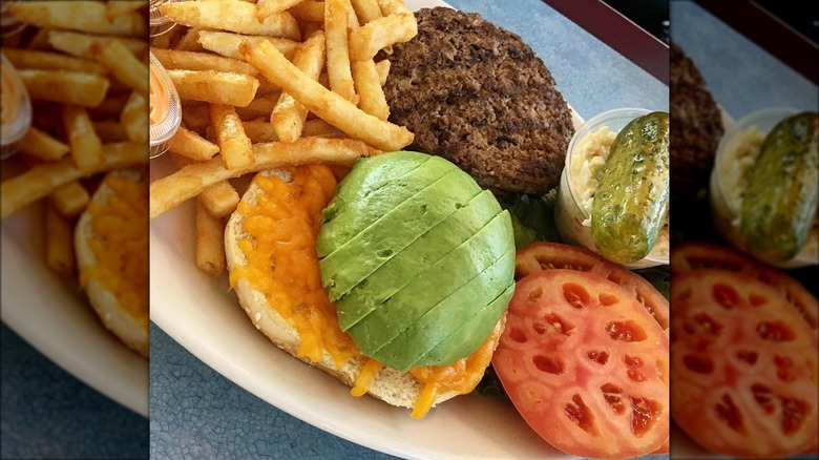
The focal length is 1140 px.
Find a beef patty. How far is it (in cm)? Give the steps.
Position in the image: (479, 102)
Edge pixels: (410, 41), (559, 175)
Size in pixels = √((559 − 410)² + (175 − 41)²) = 200 px
Physical size ≈ 8.9 cm
Depth = focal length × physical size / size in pixels = 1140 × 8.9 / 200 = 50.7 cm
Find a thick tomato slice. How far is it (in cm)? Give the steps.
Position in the image: (585, 366)
Edge pixels: (524, 277), (646, 452)
Size in pixels = √((646 − 524)² + (452 − 277)²) = 213 px
Physical size ≈ 8.5 cm
Depth = focal length × physical size / size in pixels = 1140 × 8.5 / 213 = 45.5 cm
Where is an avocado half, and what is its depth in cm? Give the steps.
Position in the image: (415, 258)
Edge pixels: (385, 153), (446, 363)
Size in pixels = √((446 − 385)² + (363 − 153)²) = 219 px
Physical size ≈ 8.2 cm
Depth = focal length × physical size / size in pixels = 1140 × 8.2 / 219 = 42.7 cm
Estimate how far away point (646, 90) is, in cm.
53.1
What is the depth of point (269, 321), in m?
0.431
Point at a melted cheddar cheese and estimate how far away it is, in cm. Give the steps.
Position in the image: (306, 293)
Edge pixels: (243, 201), (434, 400)
Size in pixels = √((434 − 243)² + (400 − 201)²) = 276 px
Physical size ≈ 10.6 cm
Depth = focal length × physical size / size in pixels = 1140 × 10.6 / 276 = 43.8 cm
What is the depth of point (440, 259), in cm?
42.3
